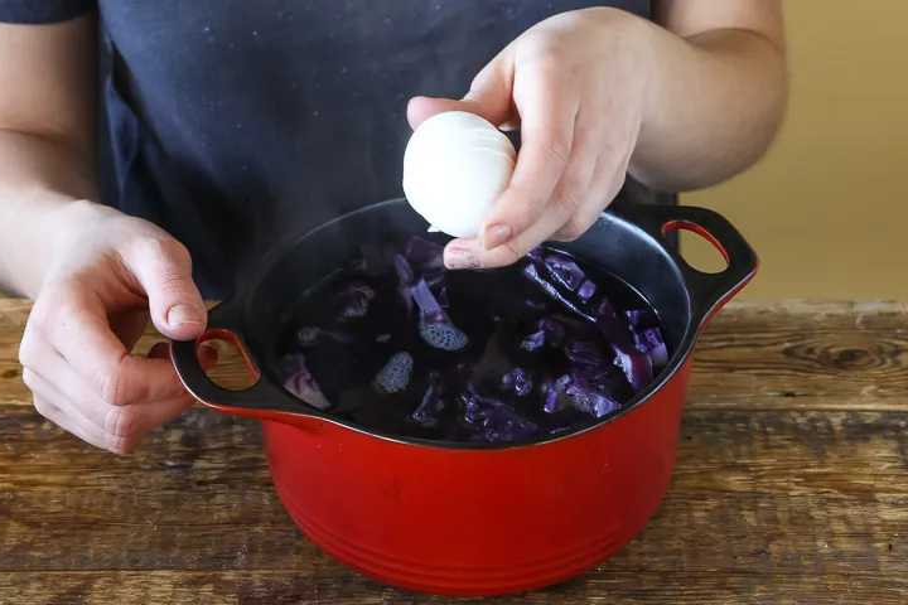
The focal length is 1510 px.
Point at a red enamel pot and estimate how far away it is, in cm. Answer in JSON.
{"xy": [474, 482], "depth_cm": 68.8}
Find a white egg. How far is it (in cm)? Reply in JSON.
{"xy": [457, 170], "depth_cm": 69.7}
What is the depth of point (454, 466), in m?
0.681
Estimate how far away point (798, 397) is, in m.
0.867
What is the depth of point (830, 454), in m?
0.828
